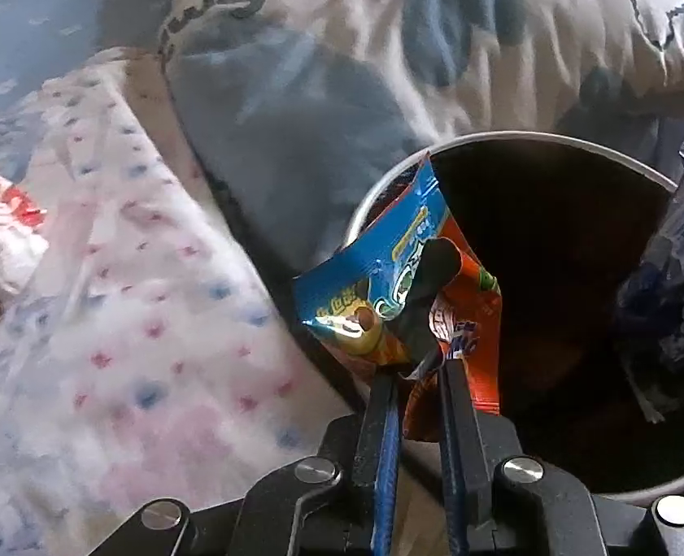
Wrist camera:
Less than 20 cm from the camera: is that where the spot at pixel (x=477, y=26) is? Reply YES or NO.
NO

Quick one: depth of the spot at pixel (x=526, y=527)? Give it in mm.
65 mm

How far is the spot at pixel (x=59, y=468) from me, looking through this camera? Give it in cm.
16.5 cm

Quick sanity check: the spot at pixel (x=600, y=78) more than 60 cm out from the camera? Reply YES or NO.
NO

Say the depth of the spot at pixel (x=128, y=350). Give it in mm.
197 mm

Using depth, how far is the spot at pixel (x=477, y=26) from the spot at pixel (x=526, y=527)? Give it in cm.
36.1 cm

